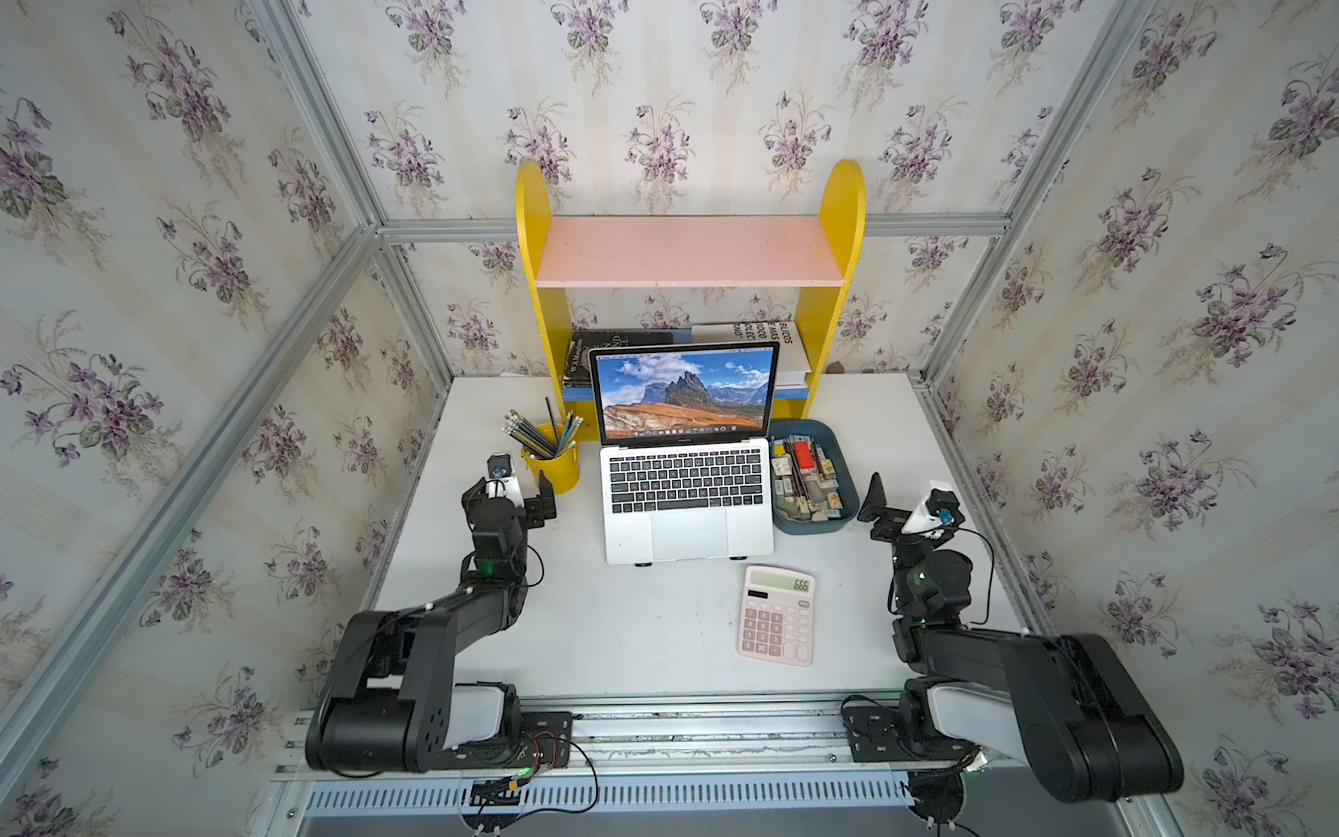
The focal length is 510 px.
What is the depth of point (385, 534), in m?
1.01
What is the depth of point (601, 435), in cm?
89.4
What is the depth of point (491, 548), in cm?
67.4
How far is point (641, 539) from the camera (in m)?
0.92
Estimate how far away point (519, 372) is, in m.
1.25
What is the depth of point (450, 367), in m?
1.23
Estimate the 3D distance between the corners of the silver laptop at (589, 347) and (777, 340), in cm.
29.5
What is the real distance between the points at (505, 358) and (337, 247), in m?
0.42
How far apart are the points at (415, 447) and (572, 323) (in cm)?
44.6
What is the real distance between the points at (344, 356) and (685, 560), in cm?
70.6
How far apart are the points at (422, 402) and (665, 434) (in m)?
0.62
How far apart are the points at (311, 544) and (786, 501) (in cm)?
81.8
